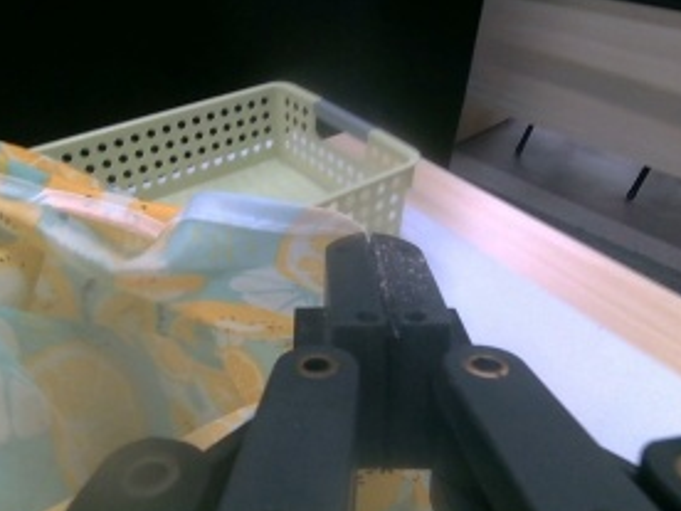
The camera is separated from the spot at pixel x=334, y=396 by 2.5 inches.
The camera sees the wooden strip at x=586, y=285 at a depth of 17.2 inches.
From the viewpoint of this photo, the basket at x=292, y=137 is 21.2 inches away.
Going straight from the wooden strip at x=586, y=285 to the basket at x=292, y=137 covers 11.9 inches.
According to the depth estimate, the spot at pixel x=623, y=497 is 1.9 inches from the camera.
